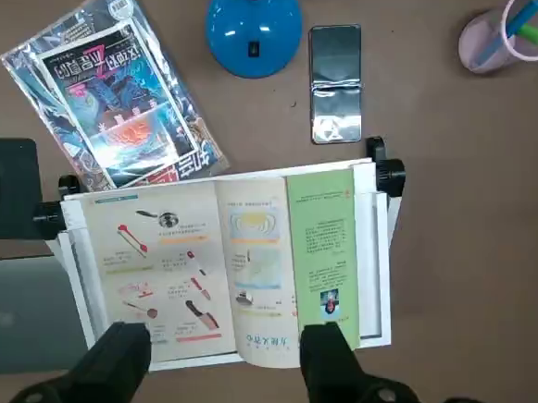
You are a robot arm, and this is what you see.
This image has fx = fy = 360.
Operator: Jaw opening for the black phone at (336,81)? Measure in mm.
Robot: ~77 mm.
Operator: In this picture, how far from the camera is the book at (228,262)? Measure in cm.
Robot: ~45 cm.
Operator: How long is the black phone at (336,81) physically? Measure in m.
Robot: ~0.17 m.
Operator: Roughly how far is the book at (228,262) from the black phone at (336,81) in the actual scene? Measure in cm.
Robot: ~31 cm.
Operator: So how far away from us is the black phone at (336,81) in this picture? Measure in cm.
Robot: ~53 cm.
